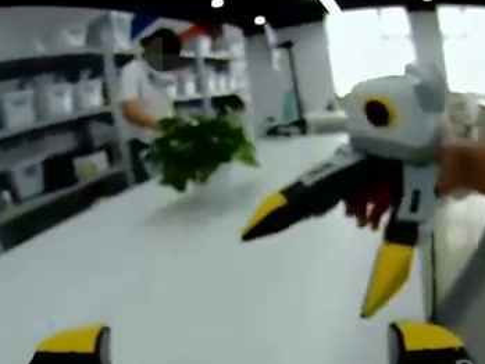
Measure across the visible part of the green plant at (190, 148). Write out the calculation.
True span ≈ 31.0 cm
Endpoints: (149, 163), (243, 130)
Apparent span = √((243 - 149)² + (163 - 130)²) = 100 px
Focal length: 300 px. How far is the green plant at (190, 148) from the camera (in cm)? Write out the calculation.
Depth = focal length × true span / apparent span = 300 × 31.0 / 100 = 93.0 cm
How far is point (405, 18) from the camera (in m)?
3.837
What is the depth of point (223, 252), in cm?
64.1
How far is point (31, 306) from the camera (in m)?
0.487
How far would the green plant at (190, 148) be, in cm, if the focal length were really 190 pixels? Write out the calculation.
Depth = focal length × true span / apparent span = 190 × 31.0 / 100 = 58.9 cm
